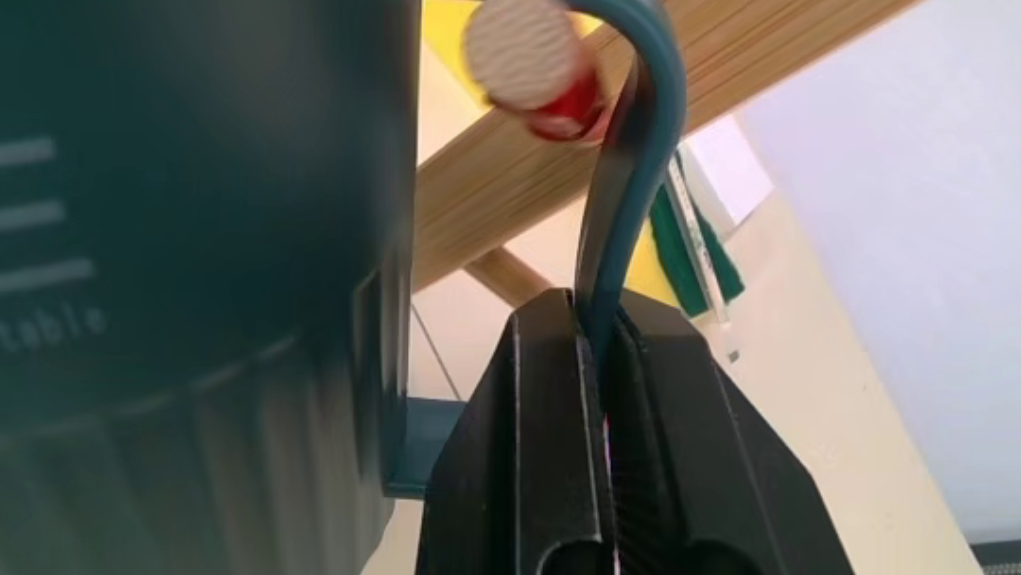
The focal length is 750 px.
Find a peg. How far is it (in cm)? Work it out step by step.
Position in the image: (522, 52)
Edges: (484, 97), (589, 45)
Apparent size = √((589 − 484)² + (97 − 45)²) = 117 px
Actual size ≈ 1.1 cm
Distance from the camera = focal length × actual size ÷ apparent size = 750 × 1.1 ÷ 117 = 7.1 cm
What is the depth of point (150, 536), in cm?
8.1
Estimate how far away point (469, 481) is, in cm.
6.4
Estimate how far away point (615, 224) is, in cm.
7.9
